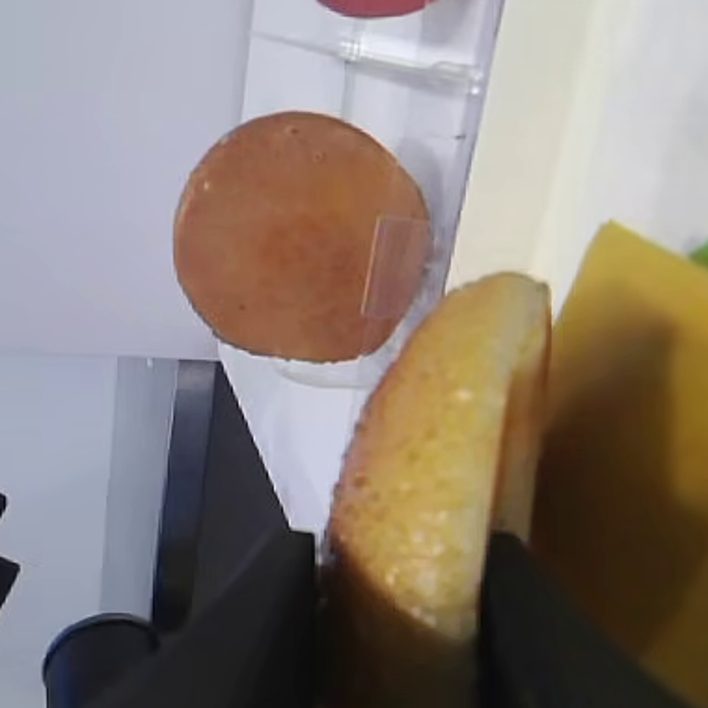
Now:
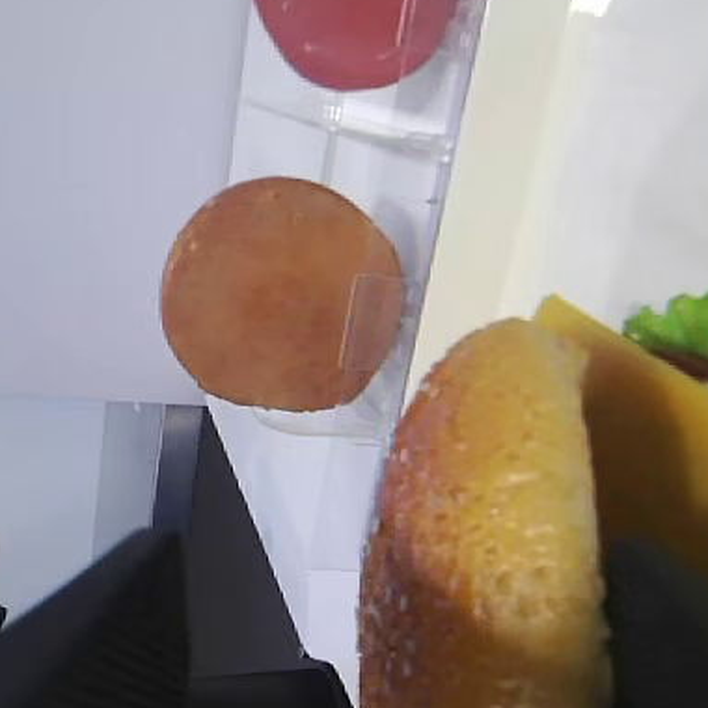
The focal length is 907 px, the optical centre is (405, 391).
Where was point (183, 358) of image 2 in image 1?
[198, 305]
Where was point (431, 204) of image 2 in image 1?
[459, 139]
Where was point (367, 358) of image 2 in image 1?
[391, 306]
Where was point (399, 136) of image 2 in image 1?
[425, 67]
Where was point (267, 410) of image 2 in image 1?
[286, 361]
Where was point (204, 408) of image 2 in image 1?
[217, 364]
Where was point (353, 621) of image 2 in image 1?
hidden
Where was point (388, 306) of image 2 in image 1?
[413, 250]
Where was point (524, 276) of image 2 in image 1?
[563, 214]
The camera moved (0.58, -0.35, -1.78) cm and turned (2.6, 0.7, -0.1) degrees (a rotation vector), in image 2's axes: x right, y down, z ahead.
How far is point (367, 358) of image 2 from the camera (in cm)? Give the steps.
In image 1: (391, 306)
Lens distortion: small
Corrected for the turn = (391, 306) rotated by (-2.6, -0.7, 0.1) degrees = (380, 347)
Shift in x = 380 - 367 = 13 px
Pixels from centre = 380 - 405 = -25 px
Depth = (focal length * move right - pixels from centre * move ahead) / shift = (907 * 0.58 - (-25) * (-1.78)) / 13 = (526.06 - 44.5) / 13 = 481.56 / 13 = 37.0 cm
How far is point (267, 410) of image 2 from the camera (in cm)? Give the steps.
In image 1: (286, 361)
Lens distortion: small
Corrected for the turn = (286, 361) rotated by (-2.6, -0.7, 0.1) degrees = (275, 402)
Shift in x = 275 - 267 = 8 px, too small to triangulate
Depth ~ 37.8 cm
